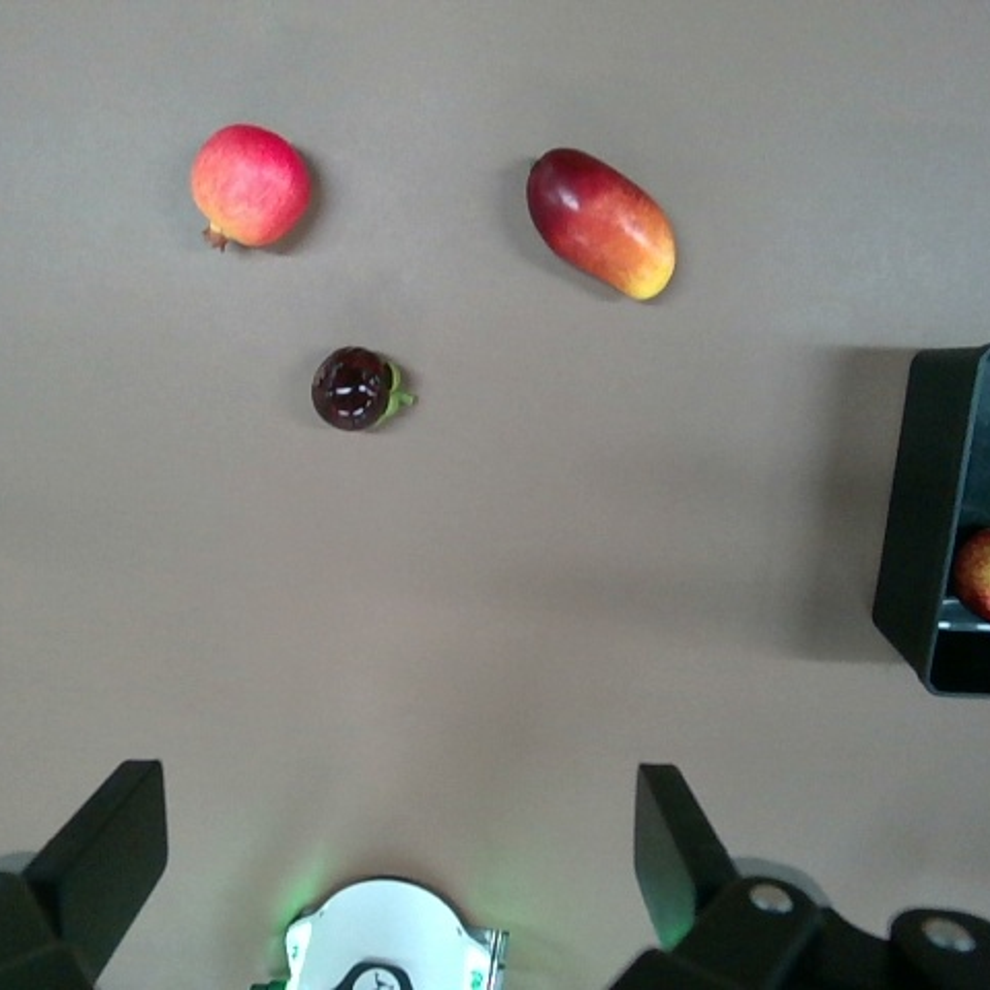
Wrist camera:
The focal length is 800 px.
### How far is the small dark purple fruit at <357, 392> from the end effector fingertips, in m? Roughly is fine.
I estimate 0.44 metres.

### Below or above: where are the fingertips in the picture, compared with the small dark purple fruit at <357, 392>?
In the picture, the fingertips are below the small dark purple fruit at <357, 392>.

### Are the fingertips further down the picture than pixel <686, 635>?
Yes.

